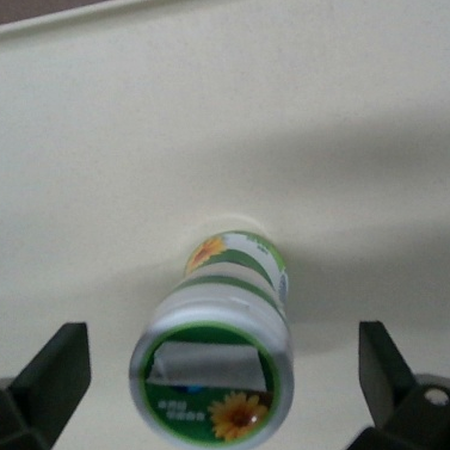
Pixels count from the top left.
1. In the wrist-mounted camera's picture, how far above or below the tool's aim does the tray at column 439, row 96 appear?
up 7.8 cm
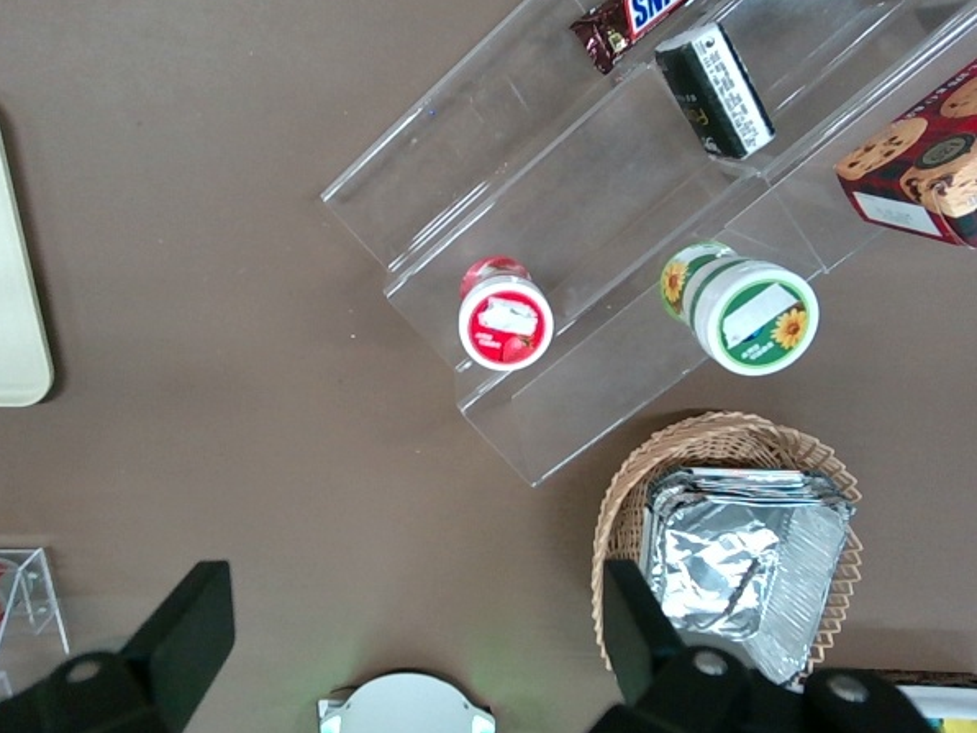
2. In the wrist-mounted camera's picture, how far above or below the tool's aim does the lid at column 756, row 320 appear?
up 4.7 cm
